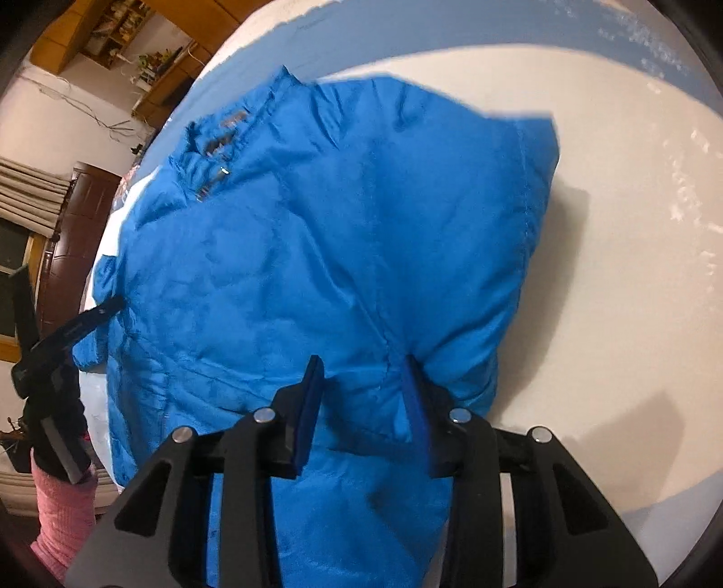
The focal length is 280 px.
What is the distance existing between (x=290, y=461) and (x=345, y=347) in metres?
0.07

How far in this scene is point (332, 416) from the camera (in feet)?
0.44

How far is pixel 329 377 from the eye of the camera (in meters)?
0.13

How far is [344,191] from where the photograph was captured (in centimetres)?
14.2

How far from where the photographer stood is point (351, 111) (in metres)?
0.17

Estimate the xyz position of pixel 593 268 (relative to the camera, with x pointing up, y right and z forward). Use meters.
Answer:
(0.017, 0.127, 0.114)

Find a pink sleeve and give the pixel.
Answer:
[59,511]

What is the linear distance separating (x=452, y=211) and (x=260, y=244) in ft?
0.38

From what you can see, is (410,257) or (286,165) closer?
(410,257)

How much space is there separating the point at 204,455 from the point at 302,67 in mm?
379

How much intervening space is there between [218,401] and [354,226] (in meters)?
0.14

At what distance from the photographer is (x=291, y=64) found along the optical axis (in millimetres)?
263

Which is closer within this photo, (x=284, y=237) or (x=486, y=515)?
(x=486, y=515)

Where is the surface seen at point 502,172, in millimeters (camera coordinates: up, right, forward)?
(51, 56, 94)

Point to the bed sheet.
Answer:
(633,272)

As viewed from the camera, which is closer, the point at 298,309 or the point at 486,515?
the point at 486,515

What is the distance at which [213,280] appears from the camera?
17.4 centimetres

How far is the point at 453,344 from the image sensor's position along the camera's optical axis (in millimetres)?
105

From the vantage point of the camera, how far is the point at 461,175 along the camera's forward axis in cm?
10.2

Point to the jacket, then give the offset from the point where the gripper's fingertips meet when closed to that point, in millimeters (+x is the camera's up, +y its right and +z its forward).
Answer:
(316, 226), offset (76, -26, 20)
